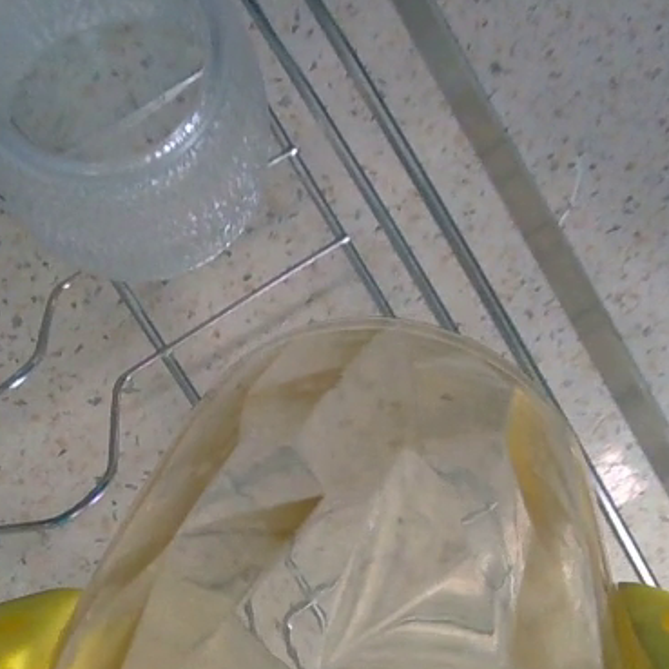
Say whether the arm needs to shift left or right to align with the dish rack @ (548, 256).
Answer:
right
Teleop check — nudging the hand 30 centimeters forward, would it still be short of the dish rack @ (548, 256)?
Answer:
No.
